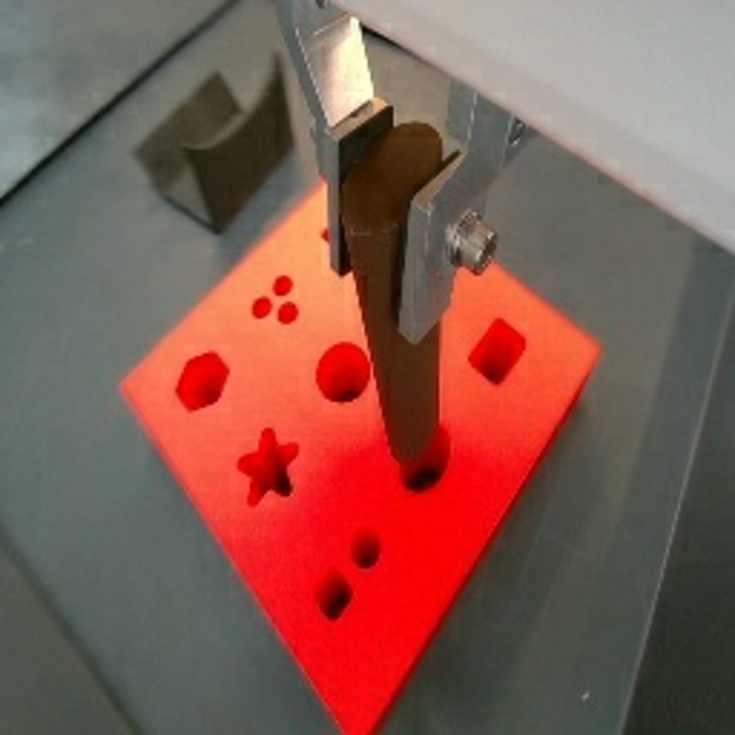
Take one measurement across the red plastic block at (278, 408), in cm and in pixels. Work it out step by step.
Real size ≈ 23.8 cm
Edges: (164, 338), (488, 539)
Size in the image = √((488 − 164)² + (539 − 338)²) = 381 px
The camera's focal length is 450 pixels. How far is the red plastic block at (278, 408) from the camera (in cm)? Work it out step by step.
Depth = focal length × real size ÷ size in the image = 450 × 23.8 ÷ 381 = 28.1 cm
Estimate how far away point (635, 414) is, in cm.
32.2
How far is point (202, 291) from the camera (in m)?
0.403
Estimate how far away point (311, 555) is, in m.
0.249
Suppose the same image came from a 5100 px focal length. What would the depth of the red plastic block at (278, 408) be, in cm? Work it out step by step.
Depth = focal length × real size ÷ size in the image = 5100 × 23.8 ÷ 381 = 318.6 cm
